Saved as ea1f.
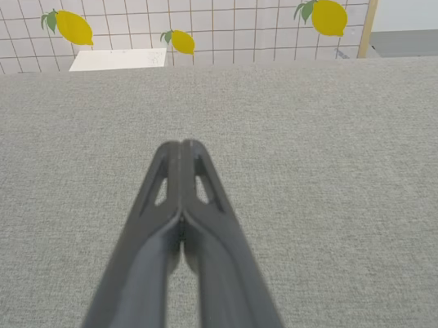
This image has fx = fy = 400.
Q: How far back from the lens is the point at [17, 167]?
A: ~30.8 centimetres
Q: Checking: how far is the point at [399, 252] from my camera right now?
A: ~25.7 centimetres
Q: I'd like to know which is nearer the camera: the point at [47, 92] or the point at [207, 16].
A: The point at [47, 92]
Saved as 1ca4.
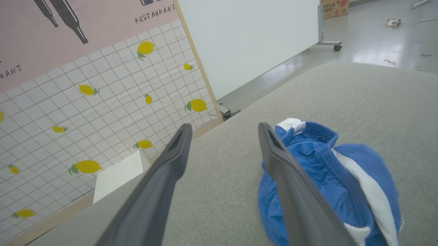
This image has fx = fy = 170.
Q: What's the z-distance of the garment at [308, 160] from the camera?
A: ~22.2 centimetres
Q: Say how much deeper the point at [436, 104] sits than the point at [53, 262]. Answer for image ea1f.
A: ~13.2 centimetres
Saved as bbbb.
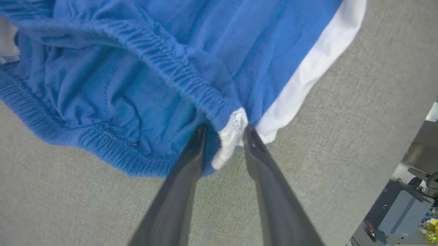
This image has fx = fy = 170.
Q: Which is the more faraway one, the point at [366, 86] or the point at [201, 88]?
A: The point at [366, 86]
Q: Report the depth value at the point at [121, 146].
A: ~11.6 centimetres
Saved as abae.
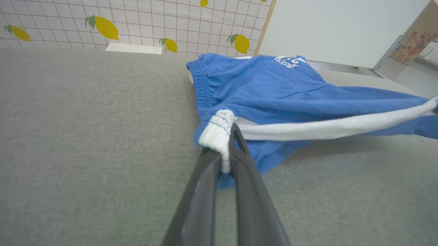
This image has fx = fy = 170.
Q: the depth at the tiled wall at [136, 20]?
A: ~67.8 centimetres
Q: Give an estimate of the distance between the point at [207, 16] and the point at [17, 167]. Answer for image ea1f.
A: ~69.7 centimetres
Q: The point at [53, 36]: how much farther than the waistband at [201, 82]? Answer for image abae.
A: ~46.1 centimetres
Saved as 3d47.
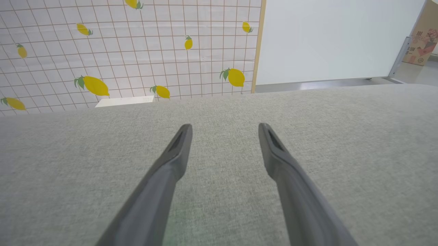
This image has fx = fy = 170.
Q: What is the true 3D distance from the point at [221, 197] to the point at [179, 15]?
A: ~66.5 centimetres
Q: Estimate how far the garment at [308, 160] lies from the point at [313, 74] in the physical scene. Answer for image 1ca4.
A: ~38.0 centimetres
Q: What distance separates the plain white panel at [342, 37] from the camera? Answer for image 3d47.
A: ~97.6 centimetres
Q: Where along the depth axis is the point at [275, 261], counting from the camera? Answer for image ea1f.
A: ~25.0 centimetres
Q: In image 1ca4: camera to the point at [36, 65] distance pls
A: ~55.2 centimetres
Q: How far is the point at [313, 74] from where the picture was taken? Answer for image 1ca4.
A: ~50.4 centimetres
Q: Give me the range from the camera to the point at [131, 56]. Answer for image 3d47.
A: ~64.5 centimetres
